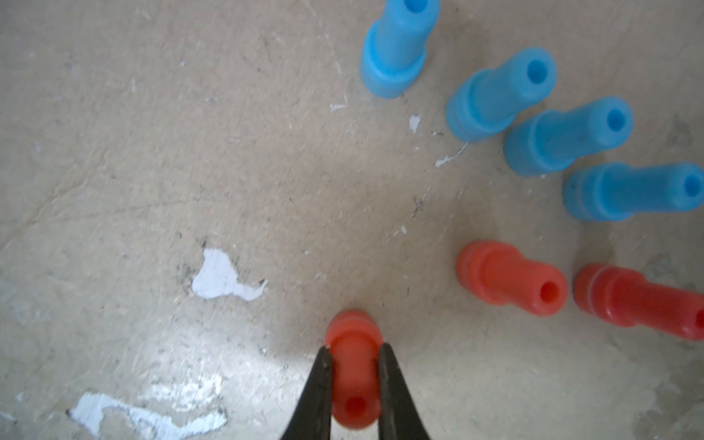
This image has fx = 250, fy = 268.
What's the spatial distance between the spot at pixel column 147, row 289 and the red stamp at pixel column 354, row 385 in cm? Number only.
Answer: 9.5
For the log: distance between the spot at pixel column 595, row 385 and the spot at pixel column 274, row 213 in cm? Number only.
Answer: 19.0
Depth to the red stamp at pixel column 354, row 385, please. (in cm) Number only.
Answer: 7.9
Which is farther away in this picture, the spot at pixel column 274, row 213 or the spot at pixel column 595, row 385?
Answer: spot at pixel column 595, row 385
